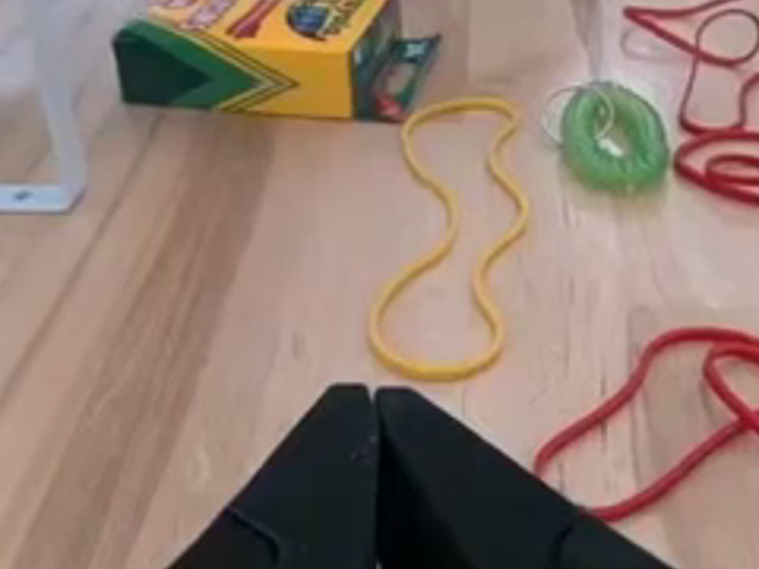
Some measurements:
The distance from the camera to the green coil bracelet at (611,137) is 13.6 inches.
